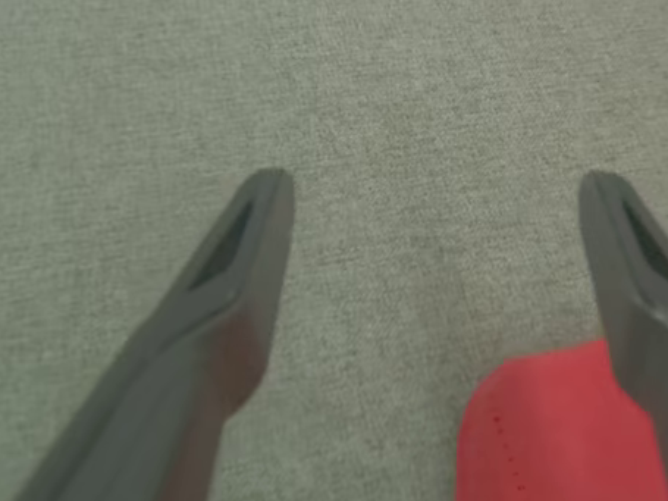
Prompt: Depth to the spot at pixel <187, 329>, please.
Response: 81 millimeters

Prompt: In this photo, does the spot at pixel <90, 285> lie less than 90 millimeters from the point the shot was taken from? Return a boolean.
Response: False

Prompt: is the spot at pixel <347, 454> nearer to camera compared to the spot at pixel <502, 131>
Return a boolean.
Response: True

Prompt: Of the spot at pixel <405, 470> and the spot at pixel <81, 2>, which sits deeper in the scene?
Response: The spot at pixel <81, 2>

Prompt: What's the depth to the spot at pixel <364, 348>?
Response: 149 millimeters

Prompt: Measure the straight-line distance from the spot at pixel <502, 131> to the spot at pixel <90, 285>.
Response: 102 millimeters

